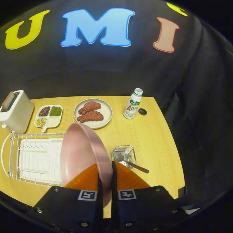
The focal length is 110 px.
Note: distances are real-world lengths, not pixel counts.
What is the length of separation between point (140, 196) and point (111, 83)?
0.617 m

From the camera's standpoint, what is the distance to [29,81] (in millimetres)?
454

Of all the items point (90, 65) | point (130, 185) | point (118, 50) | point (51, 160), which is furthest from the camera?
point (90, 65)

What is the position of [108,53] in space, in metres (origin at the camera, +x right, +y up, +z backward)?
(-0.033, 0.356, -0.436)

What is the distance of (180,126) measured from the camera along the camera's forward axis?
2.567 feet

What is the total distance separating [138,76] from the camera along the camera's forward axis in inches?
22.90

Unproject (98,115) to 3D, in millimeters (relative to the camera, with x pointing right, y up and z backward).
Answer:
(-90, 7, -529)

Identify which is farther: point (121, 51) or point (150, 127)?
point (150, 127)

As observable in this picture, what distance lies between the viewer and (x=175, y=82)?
26.57 inches

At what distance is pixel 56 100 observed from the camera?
584 mm

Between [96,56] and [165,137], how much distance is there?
1.955ft

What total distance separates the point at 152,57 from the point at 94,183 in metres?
0.637

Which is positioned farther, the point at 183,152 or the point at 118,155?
the point at 183,152

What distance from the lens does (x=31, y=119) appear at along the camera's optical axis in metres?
0.464

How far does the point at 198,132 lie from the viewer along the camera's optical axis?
0.606 m

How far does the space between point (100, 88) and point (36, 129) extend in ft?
1.502

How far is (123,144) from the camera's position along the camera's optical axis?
46.0cm
